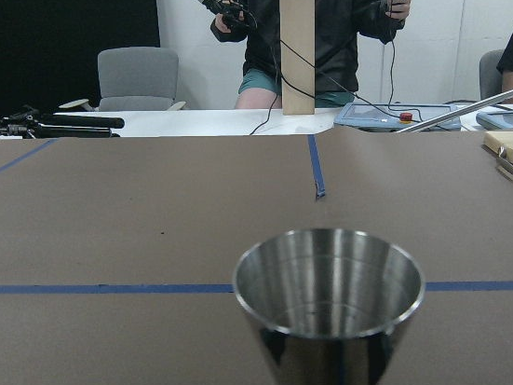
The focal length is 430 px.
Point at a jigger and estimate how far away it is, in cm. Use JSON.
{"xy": [328, 304], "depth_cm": 14.2}
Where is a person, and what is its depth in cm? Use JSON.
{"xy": [336, 16], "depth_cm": 151.0}
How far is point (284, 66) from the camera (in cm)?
122.4
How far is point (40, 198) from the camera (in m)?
0.465
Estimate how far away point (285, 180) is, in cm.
49.5
